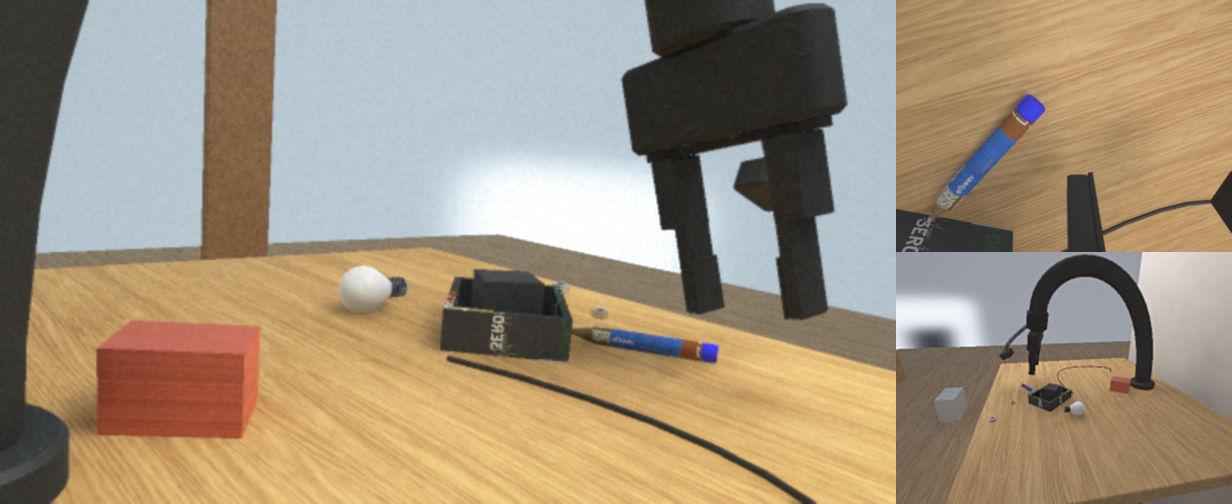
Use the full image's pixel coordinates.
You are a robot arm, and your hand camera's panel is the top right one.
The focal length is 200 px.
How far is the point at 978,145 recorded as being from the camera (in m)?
0.126

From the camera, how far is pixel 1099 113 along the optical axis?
0.135m

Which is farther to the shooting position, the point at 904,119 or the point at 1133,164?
the point at 1133,164

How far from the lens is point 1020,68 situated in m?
0.112

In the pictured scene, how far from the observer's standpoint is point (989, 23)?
0.326ft

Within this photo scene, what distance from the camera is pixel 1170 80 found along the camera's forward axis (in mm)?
136

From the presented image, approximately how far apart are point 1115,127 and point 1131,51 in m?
0.051

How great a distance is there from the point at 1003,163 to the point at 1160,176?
0.132 metres

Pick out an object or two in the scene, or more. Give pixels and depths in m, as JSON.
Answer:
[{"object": "marker", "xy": [988, 155], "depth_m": 0.115}]

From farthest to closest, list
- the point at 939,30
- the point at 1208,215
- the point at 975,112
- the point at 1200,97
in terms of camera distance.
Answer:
the point at 1208,215, the point at 1200,97, the point at 975,112, the point at 939,30

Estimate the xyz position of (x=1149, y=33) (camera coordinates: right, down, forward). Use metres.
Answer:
(0.051, -0.055, 0.119)

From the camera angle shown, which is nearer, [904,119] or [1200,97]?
[904,119]

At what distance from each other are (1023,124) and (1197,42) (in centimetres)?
12.1

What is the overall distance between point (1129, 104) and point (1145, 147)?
1.66 inches

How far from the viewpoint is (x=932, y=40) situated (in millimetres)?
97

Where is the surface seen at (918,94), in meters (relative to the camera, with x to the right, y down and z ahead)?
(-0.077, -0.017, 0.106)

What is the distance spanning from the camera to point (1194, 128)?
160 millimetres

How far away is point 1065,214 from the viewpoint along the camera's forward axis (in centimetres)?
16.9
